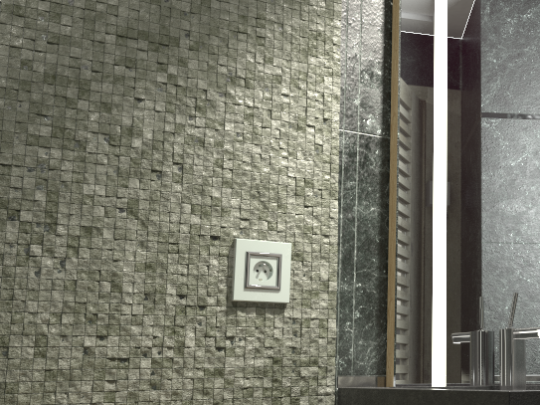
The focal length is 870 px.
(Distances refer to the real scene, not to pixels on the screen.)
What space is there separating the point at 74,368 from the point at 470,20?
1220 millimetres

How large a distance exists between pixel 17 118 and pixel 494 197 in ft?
3.47

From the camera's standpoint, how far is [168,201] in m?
1.84

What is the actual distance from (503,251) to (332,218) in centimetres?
45

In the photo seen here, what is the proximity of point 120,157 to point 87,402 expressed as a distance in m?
0.47

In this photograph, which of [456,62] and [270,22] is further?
[456,62]

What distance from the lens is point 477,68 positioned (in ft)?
7.01

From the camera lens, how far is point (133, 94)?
6.07ft

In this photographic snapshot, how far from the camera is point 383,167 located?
2.04m

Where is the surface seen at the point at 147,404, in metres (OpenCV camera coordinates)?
(-0.22, 0.38, 1.76)

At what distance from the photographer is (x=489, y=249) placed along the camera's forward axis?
6.77 feet

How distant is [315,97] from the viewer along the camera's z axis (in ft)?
6.57

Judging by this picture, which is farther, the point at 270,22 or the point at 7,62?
the point at 270,22

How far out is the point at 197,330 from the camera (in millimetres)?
1815

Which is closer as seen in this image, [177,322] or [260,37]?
[177,322]

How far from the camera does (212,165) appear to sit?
1.88 m

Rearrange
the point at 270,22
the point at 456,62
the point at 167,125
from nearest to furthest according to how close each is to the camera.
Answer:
the point at 167,125 → the point at 270,22 → the point at 456,62

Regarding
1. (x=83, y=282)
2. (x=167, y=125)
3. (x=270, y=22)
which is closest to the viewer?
(x=83, y=282)

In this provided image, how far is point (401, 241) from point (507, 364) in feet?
1.25

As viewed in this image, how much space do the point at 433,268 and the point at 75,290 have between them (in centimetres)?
76

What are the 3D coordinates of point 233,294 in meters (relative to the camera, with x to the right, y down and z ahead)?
(-0.07, 0.19, 1.85)

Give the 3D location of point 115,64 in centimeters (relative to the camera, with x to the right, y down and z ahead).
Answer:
(-29, -27, 185)

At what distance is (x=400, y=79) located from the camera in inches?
80.5
